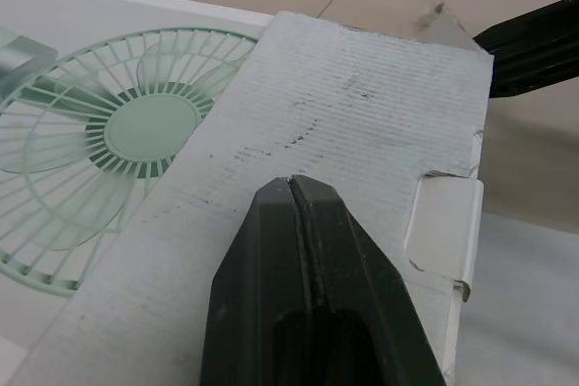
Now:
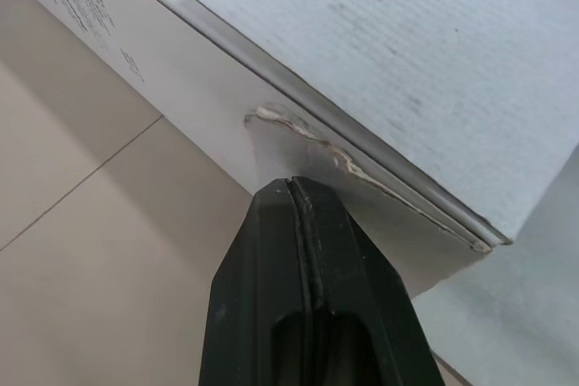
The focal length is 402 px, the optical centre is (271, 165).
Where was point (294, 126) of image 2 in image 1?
out of view
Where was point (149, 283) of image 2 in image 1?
out of view
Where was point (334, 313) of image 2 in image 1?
on the gripper
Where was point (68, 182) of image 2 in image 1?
out of view
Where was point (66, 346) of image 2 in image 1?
out of view
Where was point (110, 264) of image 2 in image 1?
out of view
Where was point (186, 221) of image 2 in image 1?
out of view
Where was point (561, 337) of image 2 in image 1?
out of view
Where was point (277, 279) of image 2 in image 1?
on the gripper
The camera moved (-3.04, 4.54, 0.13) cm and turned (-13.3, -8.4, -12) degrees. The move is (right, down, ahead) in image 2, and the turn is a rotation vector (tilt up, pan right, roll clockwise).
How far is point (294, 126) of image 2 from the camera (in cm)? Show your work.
In image 1: out of view, so can't triangulate
Estimated depth ≈ 8.4 cm
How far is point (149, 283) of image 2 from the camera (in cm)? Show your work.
In image 1: out of view, so can't triangulate
Estimated depth ≈ 15.0 cm
